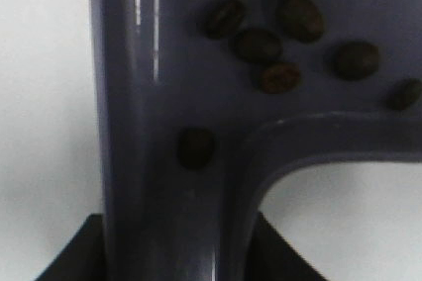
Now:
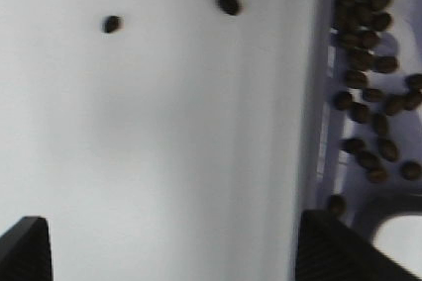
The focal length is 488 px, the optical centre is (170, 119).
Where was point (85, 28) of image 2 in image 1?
out of view
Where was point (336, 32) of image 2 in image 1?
out of view
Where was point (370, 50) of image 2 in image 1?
out of view
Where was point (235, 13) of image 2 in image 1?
out of view
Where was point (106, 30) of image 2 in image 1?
out of view
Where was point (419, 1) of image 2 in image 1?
out of view
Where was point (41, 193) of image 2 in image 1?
out of view
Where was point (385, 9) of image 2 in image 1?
out of view
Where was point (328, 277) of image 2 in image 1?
on the gripper
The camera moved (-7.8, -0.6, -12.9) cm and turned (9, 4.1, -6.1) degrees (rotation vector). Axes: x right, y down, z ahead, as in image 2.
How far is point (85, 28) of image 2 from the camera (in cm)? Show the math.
In image 1: out of view, so can't triangulate
Depth by eye: about 28.2 cm
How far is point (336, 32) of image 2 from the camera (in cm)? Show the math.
In image 1: out of view, so can't triangulate
Depth by eye: about 27.5 cm
